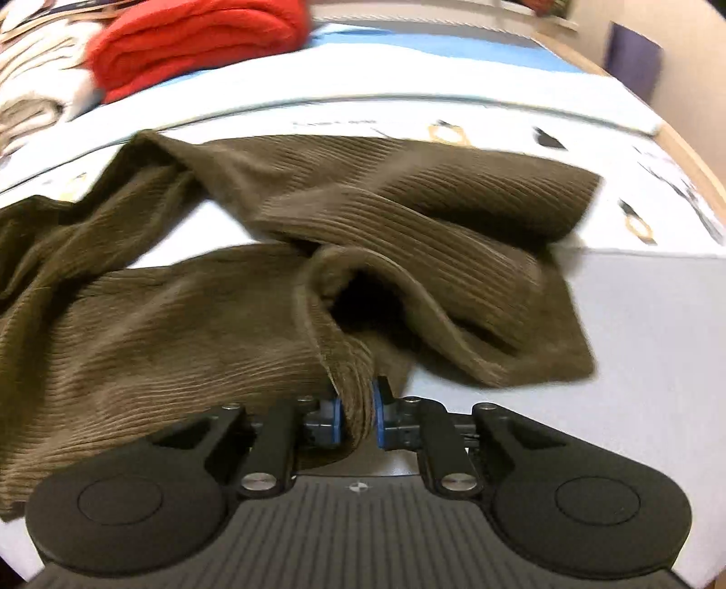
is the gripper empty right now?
No, it's pinching some fabric.
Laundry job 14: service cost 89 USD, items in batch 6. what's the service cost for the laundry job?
The service cost is 89 USD.
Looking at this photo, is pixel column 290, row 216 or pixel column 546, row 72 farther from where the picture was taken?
pixel column 546, row 72
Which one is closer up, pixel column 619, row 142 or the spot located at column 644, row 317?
spot located at column 644, row 317
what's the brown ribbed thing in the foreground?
A crumpled piece of cloth
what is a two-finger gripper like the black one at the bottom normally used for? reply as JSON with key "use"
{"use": "grasping and holding objects"}
